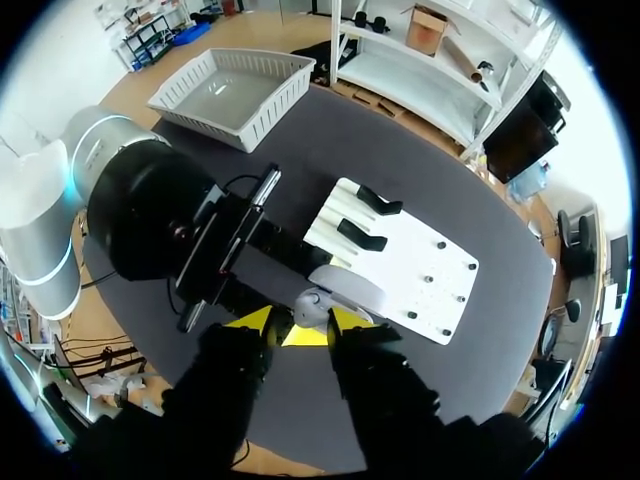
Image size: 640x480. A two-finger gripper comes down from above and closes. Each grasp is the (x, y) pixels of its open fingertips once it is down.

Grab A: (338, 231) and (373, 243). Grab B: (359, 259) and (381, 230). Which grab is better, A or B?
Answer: B

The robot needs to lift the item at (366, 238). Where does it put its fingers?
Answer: [[352, 251], [365, 226]]

